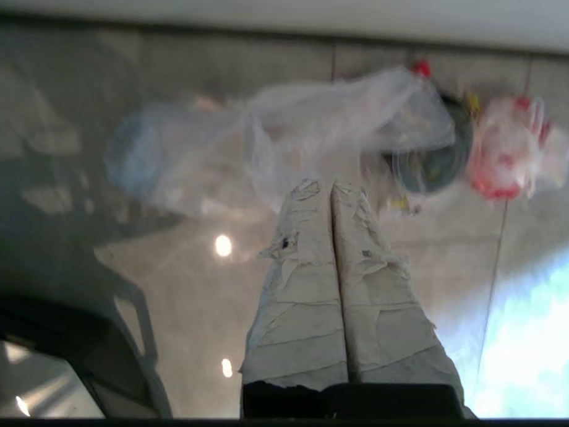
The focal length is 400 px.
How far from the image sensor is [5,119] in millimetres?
577

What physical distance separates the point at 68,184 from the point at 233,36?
0.342 meters

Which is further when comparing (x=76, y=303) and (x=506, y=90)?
(x=506, y=90)

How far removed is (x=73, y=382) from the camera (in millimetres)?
461

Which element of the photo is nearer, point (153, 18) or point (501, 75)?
point (153, 18)

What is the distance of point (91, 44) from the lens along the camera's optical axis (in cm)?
58.2

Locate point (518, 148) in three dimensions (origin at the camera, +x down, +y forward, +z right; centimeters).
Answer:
(-11.5, 70.2, 41.8)

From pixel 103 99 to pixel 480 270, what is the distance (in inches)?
31.34

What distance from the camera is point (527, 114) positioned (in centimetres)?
70.6

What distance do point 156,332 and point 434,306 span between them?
56.5 cm

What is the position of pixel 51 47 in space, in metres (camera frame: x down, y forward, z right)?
(-0.234, 0.571, -0.330)

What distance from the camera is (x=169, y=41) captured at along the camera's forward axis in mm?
606

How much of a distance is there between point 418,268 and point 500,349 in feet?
1.130

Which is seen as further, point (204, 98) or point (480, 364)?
point (480, 364)

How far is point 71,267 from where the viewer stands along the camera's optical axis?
64.6 centimetres

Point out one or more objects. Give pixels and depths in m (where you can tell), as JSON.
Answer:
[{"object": "steel bin", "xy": [433, 160], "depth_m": 0.704}, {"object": "bag", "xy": [292, 135]}]

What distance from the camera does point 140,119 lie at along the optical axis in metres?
0.611

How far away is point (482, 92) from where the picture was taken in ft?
2.471
